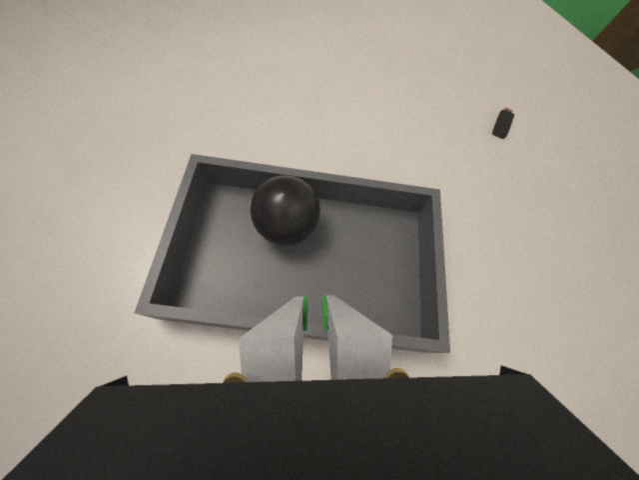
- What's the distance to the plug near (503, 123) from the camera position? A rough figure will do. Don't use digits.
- twenty-six centimetres
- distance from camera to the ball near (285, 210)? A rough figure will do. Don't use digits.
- sixteen centimetres
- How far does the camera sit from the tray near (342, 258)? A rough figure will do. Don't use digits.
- twenty centimetres
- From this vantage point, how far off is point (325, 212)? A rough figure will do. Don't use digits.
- twenty-two centimetres
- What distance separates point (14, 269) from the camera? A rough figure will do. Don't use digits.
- eighteen centimetres
